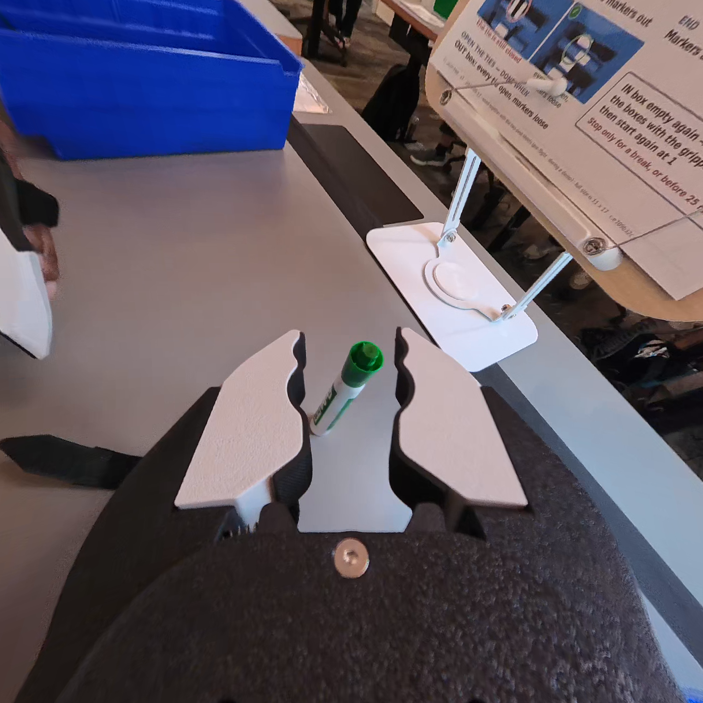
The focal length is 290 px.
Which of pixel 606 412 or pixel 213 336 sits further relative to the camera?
pixel 606 412

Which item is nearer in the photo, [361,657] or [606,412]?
[361,657]

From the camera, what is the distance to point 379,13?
4315mm

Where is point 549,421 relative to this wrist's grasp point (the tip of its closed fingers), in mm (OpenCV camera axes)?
(215, 84, 176)

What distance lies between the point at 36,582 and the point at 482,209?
2.206 metres

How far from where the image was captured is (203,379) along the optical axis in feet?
0.771

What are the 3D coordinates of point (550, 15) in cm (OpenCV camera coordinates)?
(14.6, -24.6, 21.6)

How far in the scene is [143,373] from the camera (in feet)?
0.737

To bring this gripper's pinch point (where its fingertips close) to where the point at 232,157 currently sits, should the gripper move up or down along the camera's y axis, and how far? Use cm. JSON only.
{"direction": "up", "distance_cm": 25.0}

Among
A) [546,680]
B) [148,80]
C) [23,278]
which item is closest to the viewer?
[546,680]

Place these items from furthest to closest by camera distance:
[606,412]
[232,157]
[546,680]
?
[232,157] > [606,412] > [546,680]

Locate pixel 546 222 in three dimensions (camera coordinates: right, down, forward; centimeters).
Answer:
(15.3, -10.1, 23.2)

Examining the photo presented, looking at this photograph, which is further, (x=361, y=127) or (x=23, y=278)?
(x=361, y=127)

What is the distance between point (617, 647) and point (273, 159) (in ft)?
1.678

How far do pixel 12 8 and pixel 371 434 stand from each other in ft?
1.978

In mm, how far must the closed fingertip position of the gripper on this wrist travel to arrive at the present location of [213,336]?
164

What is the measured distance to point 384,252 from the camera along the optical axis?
378 millimetres

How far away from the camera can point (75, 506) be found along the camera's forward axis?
0.176 meters

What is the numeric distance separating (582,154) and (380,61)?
4.415 meters

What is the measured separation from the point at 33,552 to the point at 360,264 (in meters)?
0.347

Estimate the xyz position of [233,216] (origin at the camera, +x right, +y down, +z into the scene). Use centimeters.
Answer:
(-13.5, -15.4, 33.7)

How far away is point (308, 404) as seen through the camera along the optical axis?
250 mm

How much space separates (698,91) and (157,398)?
1.293ft

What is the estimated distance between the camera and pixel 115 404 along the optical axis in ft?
0.686

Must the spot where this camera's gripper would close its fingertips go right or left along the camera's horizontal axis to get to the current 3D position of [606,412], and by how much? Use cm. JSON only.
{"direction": "right", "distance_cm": 30.6}

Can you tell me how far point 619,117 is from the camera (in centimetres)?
19.5

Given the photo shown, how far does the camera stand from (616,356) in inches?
57.27
